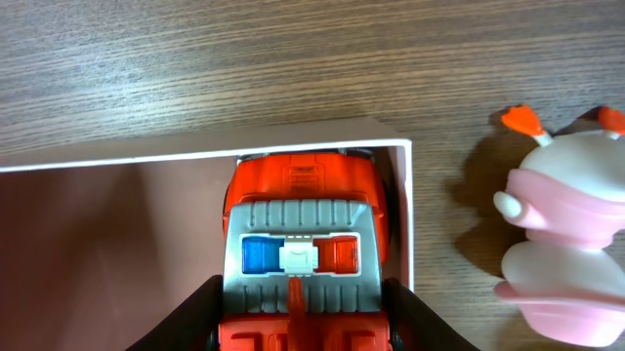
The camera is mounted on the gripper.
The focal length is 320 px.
What depth does the camera see the spot at (261,201) at? Answer in a sentence. -> The spot at (261,201) sits 9.0 cm from the camera.
I'd like to know the distance between the spot at (439,115) and the spot at (41,114). Answer in a sentence. -> Taking depth into account, the spot at (439,115) and the spot at (41,114) are 24.4 cm apart.
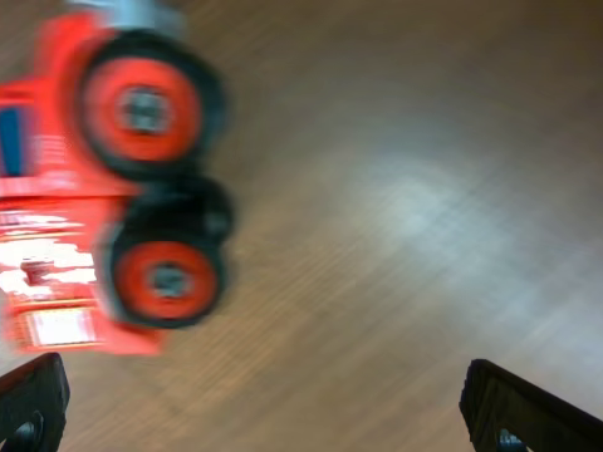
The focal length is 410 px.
What depth does the camera see the spot at (89,239) at? Answer in a sentence. -> The spot at (89,239) sits 10.4 cm from the camera.
I'd like to know the distance between the spot at (89,239) and the spot at (344,281). Answer in a sentence. -> Taking depth into account, the spot at (89,239) and the spot at (344,281) are 12.6 cm apart.
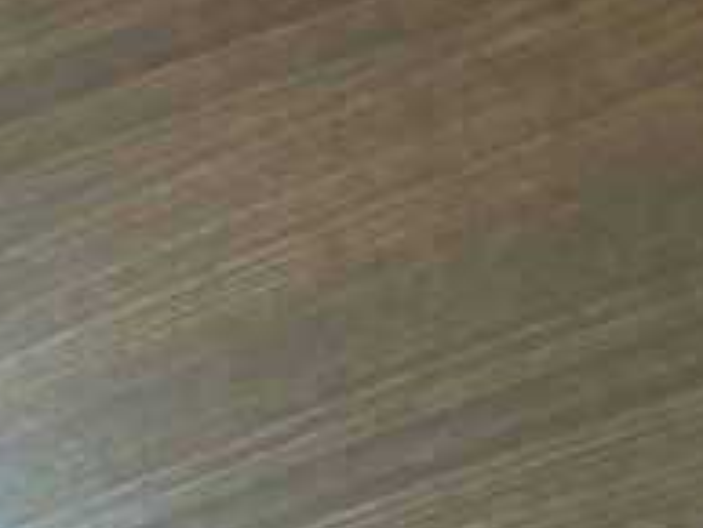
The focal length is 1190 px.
What depth does the camera see the spot at (56,285) at? Answer in a sentence. -> The spot at (56,285) sits 31.9 cm from the camera.
I'd like to know the distance between the spot at (544,515) and the spot at (464,129). Answer in a sentence. -> Taking depth into account, the spot at (544,515) and the spot at (464,129) are 9.9 cm apart.
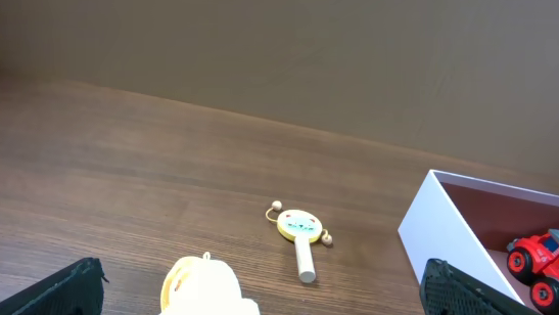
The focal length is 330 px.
What depth does the camera see the spot at (541,149) at? Answer in a sentence. -> The spot at (541,149) sits 63.5 cm from the camera.
I'd like to know the distance between the spot at (27,190) and the spot at (178,248). Answer in a sentence. -> Taking depth into account, the spot at (27,190) and the spot at (178,248) are 17.7 cm apart.
